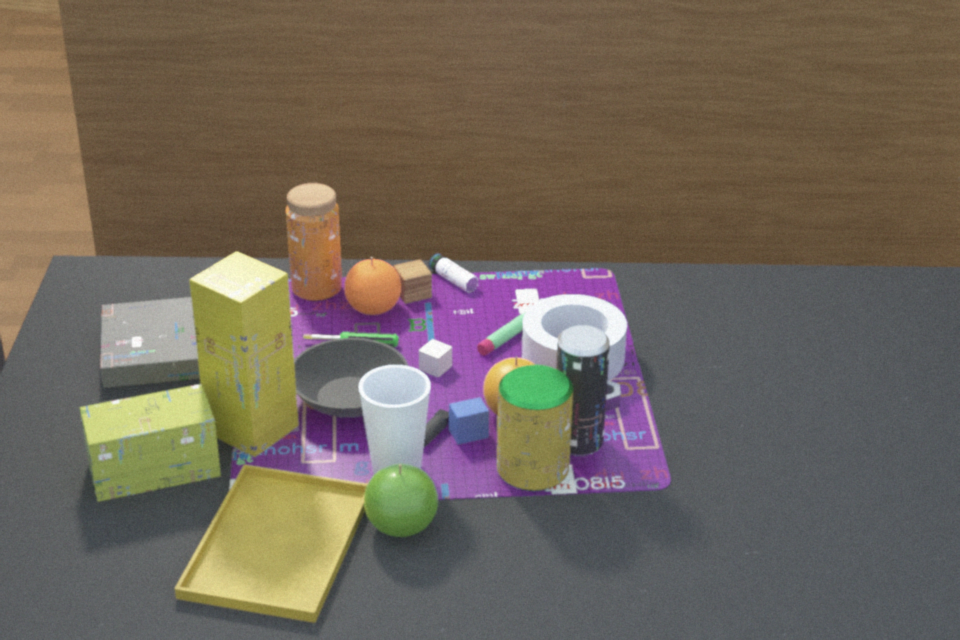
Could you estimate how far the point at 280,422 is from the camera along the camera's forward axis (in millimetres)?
1662

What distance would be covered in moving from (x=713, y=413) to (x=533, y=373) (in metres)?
0.244

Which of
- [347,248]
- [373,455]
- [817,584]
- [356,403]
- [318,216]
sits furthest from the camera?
[347,248]

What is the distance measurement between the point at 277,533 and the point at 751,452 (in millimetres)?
500

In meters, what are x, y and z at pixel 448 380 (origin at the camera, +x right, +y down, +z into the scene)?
(-0.035, 0.067, 1.764)

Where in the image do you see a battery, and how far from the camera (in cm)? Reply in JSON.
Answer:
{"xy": [453, 272], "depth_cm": 191.7}

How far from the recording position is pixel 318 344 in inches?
69.16

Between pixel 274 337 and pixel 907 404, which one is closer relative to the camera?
pixel 274 337

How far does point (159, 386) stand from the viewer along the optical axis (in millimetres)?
1752

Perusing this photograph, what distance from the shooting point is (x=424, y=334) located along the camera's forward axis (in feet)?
6.032

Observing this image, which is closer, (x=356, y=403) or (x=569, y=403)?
(x=569, y=403)

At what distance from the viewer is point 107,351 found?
5.765 feet

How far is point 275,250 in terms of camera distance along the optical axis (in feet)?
7.317

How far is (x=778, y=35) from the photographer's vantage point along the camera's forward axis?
204.2 cm

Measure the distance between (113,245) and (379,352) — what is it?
0.634 m

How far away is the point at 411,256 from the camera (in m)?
2.233

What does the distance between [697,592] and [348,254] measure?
35.79 inches

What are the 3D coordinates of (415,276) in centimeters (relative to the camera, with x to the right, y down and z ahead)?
(-7.6, -5.1, 187.7)
